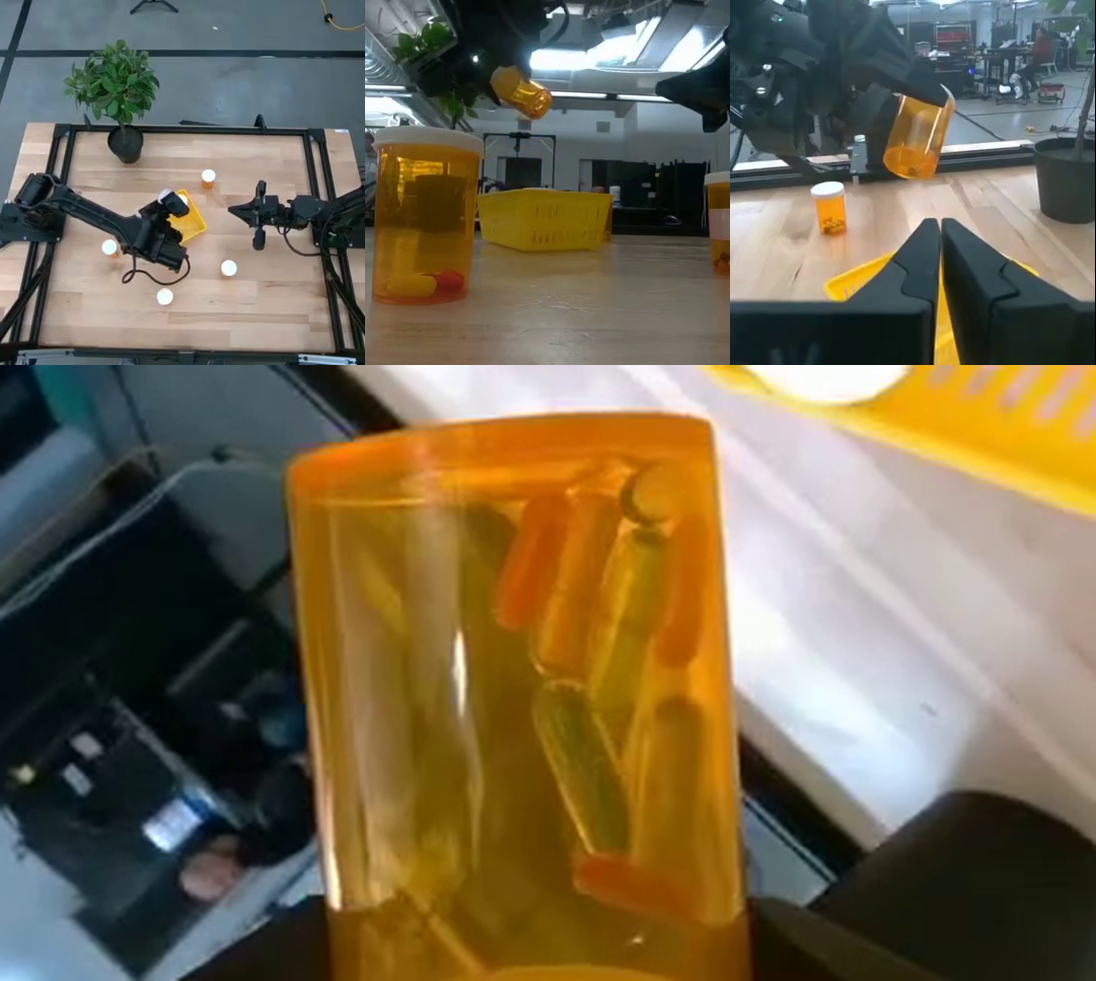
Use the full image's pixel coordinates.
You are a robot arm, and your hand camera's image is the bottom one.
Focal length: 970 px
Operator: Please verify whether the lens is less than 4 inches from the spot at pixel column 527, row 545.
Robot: Yes
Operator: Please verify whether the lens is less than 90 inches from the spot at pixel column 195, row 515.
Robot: No
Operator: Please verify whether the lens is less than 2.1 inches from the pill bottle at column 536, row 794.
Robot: No
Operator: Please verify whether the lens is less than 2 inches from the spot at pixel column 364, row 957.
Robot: No
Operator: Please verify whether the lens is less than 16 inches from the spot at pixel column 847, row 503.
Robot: Yes
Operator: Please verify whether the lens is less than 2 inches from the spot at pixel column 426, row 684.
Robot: No
